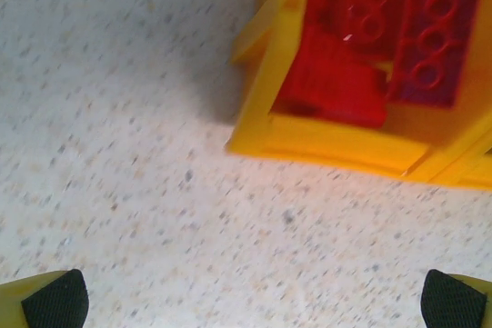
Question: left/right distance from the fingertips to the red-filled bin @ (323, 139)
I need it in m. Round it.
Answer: Right by 0.03 m.

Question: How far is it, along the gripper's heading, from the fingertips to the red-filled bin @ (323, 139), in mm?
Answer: 92 mm.

